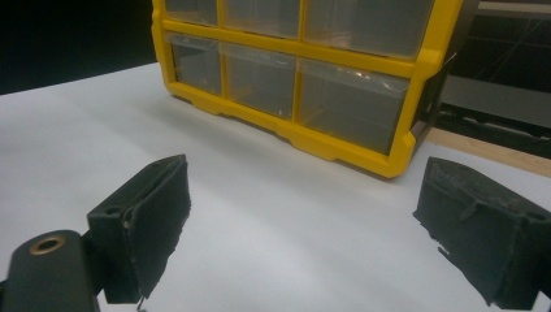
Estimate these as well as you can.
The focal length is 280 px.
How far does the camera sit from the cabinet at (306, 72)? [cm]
29.6
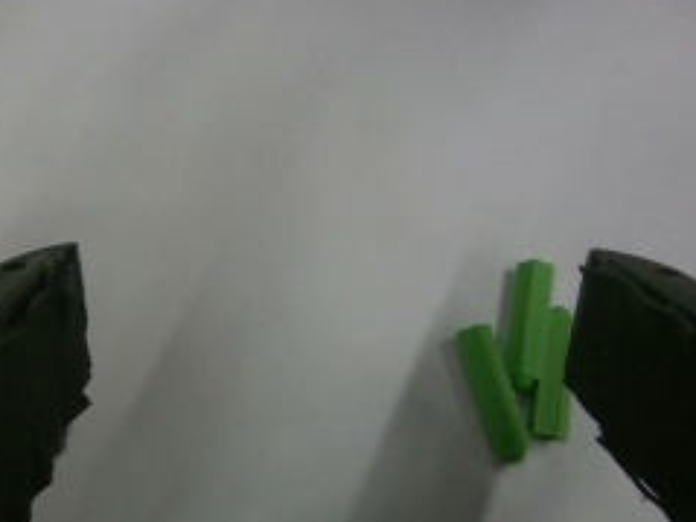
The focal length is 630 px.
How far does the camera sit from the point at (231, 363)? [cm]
12.0
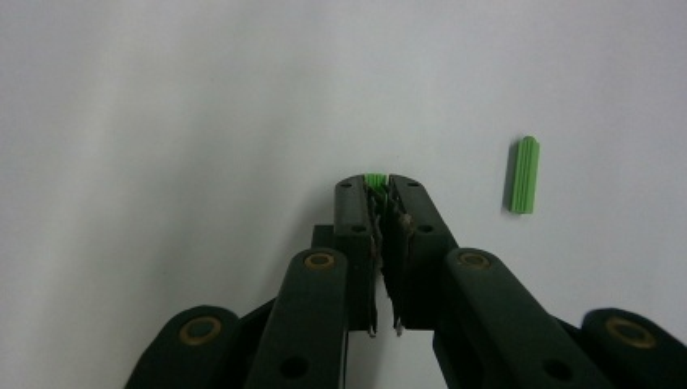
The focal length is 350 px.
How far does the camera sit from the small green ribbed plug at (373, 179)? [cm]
12.0
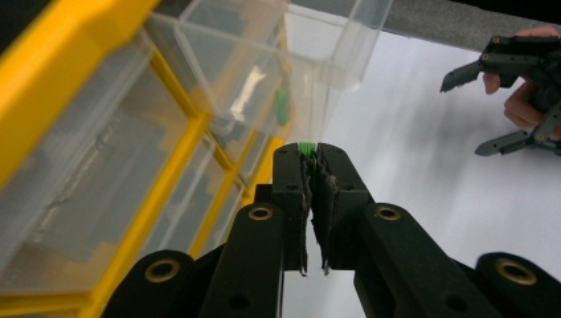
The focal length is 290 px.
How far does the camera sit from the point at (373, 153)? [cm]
40.6
